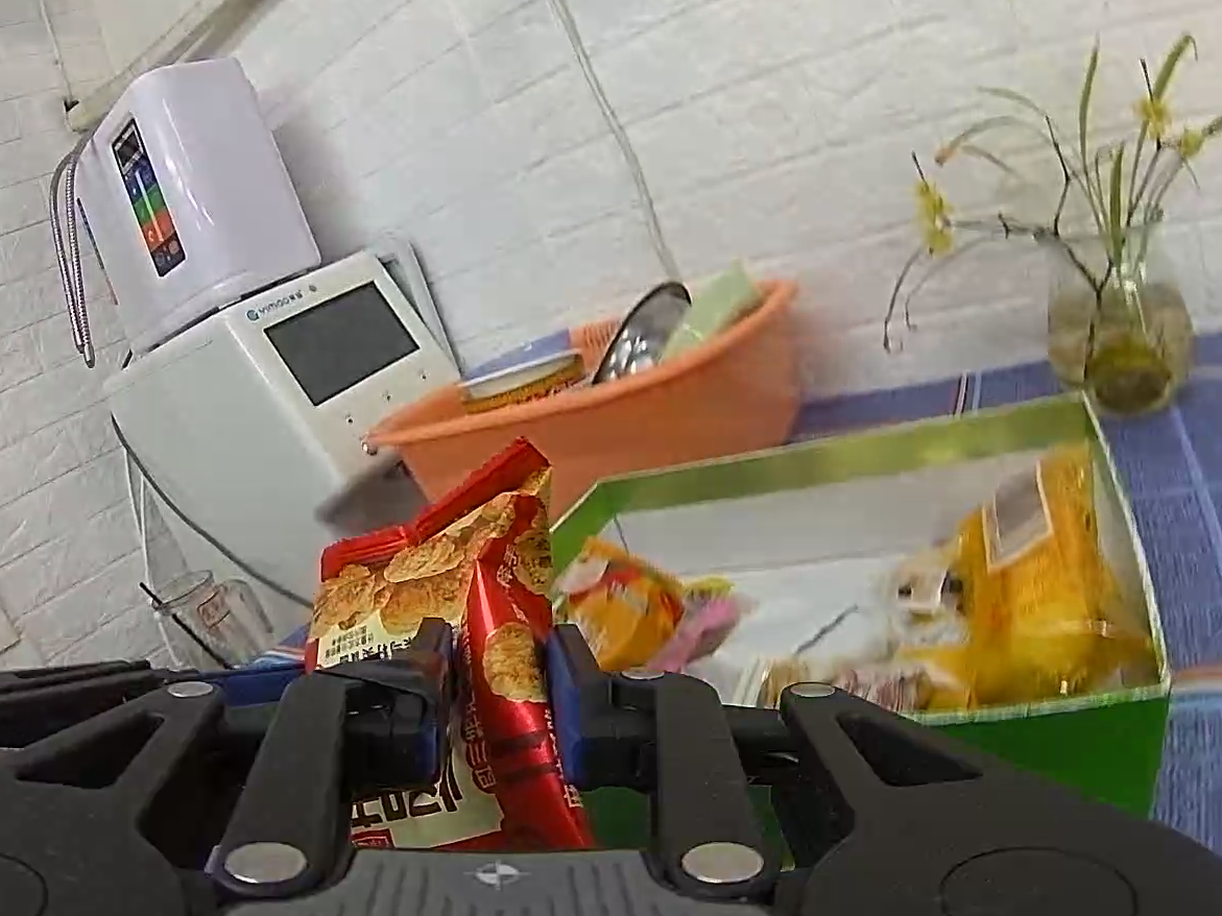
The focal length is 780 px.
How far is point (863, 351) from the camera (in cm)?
60.7
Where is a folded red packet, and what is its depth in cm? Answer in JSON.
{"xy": [508, 635], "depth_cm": 13.7}
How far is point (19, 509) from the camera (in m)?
0.940
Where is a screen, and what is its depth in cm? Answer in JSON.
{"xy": [310, 375], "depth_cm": 75.0}
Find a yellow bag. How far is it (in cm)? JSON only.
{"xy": [1040, 594], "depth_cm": 17.5}
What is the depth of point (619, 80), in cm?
63.3
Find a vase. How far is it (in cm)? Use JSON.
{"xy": [1124, 333], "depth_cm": 35.8}
